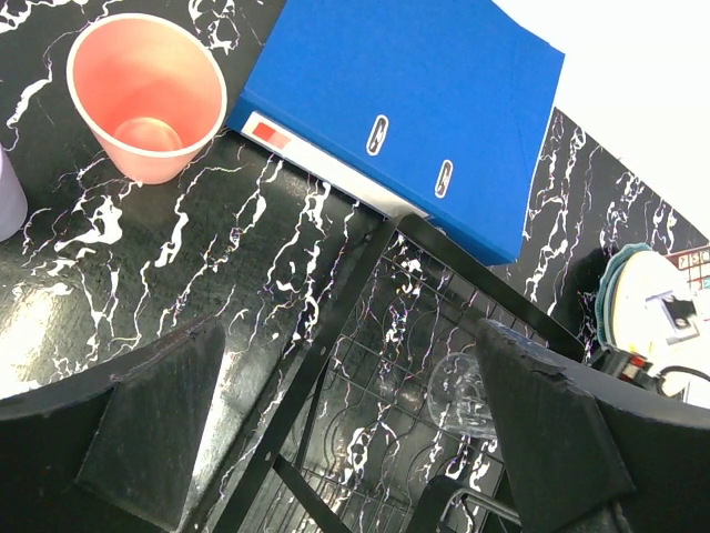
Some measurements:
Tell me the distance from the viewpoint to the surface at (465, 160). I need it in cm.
43.4 cm

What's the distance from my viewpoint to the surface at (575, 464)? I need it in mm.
84 mm

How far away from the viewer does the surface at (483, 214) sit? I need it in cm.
43.8 cm

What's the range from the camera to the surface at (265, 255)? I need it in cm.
41.3 cm

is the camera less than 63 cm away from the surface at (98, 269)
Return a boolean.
true

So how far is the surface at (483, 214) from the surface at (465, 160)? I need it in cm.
5.7 cm

